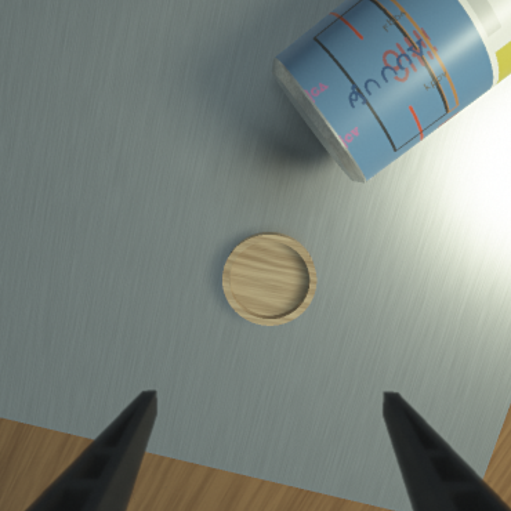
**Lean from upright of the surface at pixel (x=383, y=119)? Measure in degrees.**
Approximately 67°.

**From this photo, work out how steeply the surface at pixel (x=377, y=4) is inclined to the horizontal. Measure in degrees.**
Approximately 43°.

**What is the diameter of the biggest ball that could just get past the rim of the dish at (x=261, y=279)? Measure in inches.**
Approximately 2 inches.

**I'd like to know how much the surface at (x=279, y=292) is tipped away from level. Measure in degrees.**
Approximately 0°.

